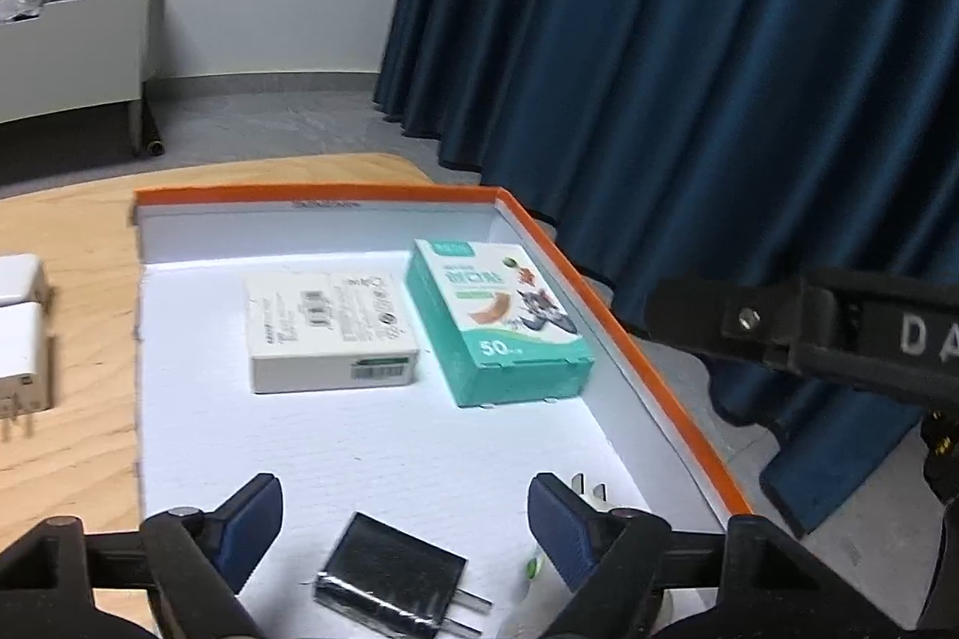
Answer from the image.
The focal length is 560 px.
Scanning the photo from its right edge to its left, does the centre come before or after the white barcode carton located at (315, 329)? before
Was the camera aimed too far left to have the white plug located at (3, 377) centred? no
